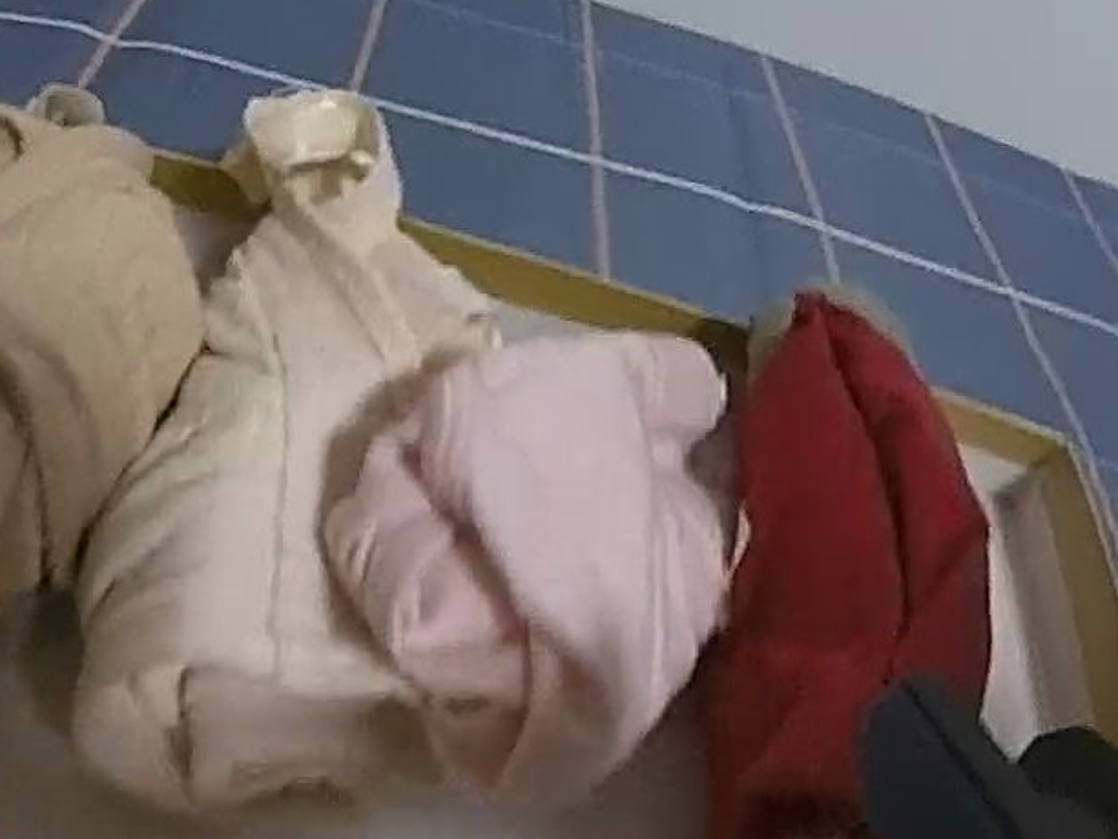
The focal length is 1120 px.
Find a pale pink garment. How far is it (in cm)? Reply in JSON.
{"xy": [529, 546], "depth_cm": 15.9}
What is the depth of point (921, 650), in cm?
18.1
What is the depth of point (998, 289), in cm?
39.8
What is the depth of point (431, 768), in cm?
17.8
